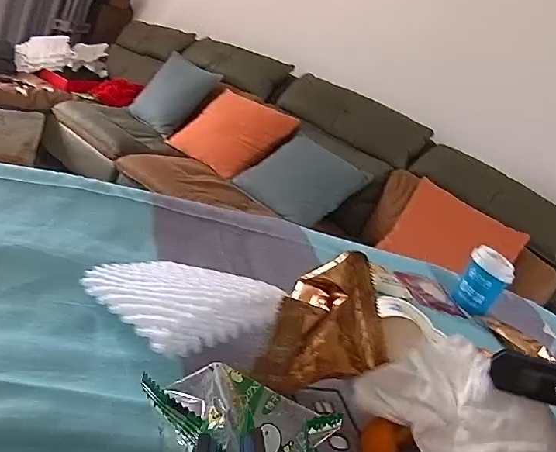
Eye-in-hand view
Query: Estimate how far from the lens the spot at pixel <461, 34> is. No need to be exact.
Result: 6 ft
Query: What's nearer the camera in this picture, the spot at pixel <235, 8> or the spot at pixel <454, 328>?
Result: the spot at pixel <454, 328>
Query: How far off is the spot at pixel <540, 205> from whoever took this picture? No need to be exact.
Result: 5 ft
